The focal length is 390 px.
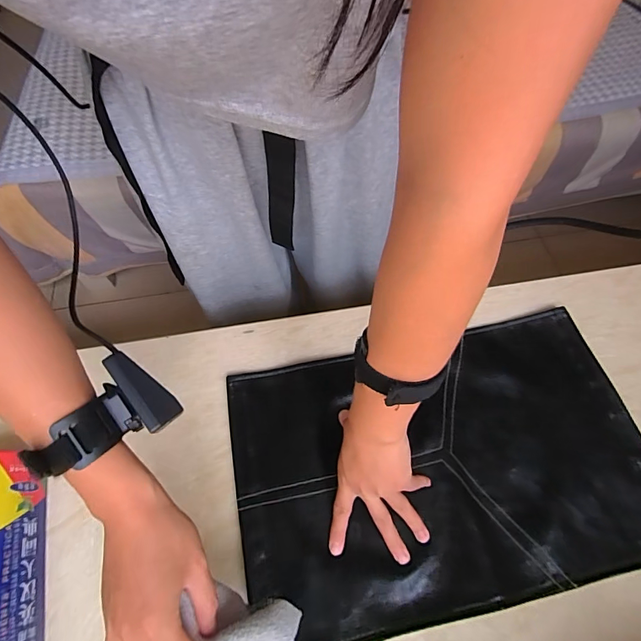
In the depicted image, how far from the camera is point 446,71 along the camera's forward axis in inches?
5.65

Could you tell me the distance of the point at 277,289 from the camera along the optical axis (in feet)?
2.064

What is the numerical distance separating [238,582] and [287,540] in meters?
0.057

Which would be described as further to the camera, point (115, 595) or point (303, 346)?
point (303, 346)

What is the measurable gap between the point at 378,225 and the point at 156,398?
0.400 m

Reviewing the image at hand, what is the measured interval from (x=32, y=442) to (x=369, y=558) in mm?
312

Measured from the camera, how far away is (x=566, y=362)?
0.489 meters

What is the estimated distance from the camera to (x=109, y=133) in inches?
14.30

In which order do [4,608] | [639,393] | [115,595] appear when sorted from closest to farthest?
[115,595]
[4,608]
[639,393]

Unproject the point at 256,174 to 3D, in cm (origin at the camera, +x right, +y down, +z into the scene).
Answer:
(-7.3, -16.4, 43.0)

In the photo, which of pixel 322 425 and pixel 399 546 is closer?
pixel 399 546

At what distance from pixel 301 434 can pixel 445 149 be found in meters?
0.363

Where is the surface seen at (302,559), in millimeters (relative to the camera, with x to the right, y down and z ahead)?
(-19, 230, 397)

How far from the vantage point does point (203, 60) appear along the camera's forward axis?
18.0cm

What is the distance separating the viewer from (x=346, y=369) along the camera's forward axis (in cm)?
47.9

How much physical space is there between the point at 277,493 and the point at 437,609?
178mm

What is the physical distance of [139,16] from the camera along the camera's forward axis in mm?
158

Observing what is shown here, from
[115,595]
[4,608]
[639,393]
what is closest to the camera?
[115,595]

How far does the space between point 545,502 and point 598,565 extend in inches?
2.49

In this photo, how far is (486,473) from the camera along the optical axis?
1.432 ft

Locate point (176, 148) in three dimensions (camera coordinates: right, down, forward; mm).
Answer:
(-146, -175, 384)

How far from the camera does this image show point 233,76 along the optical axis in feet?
0.648
